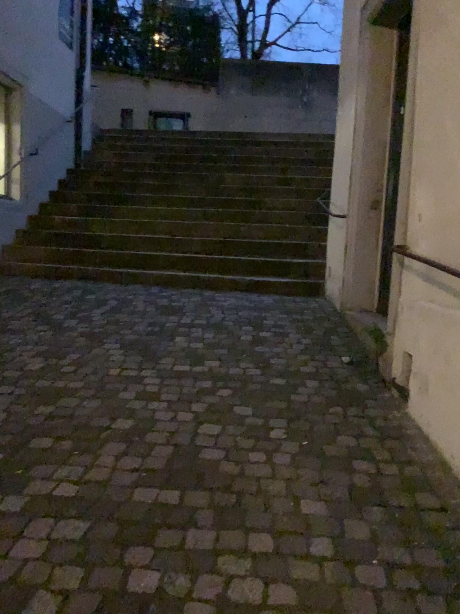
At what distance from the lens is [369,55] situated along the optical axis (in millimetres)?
3928

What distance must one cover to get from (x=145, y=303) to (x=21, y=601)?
319cm

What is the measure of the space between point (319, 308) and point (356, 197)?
920mm

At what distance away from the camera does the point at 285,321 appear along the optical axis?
414 centimetres

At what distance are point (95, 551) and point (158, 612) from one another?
1.04 feet

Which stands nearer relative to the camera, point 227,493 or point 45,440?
point 227,493

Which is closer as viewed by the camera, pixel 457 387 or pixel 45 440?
pixel 457 387

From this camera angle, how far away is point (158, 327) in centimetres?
394

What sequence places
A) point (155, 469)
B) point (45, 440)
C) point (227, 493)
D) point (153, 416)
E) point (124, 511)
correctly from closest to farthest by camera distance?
1. point (124, 511)
2. point (227, 493)
3. point (155, 469)
4. point (45, 440)
5. point (153, 416)

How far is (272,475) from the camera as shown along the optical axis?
2.13m

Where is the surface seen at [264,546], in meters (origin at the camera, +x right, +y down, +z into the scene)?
(0.11, 0.74, 1.73)

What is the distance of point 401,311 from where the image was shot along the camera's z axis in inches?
115

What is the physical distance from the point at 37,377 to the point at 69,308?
54.5 inches

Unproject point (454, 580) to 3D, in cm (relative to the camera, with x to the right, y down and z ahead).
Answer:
(65, 79, 162)

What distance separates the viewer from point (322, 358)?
11.3ft

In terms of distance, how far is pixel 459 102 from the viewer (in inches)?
90.9

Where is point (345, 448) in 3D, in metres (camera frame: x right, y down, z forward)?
(0.49, 0.60, 2.37)

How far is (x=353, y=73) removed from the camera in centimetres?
417

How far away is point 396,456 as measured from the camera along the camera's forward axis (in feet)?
7.59

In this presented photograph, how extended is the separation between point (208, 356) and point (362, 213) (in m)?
1.64

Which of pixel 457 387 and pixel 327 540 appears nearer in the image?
pixel 327 540

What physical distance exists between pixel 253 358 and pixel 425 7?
2.04 meters

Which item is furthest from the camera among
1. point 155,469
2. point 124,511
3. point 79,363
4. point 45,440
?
point 79,363
